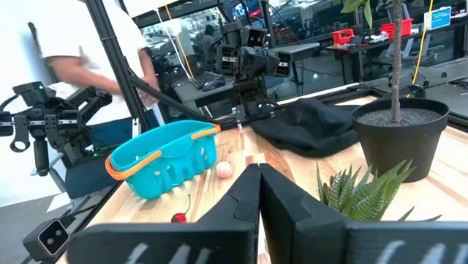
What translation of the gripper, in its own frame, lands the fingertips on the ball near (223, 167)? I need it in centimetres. 4.1 cm to the left, 18.0 cm down, 33.1 cm forward
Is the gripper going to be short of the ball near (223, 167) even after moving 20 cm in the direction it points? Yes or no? yes
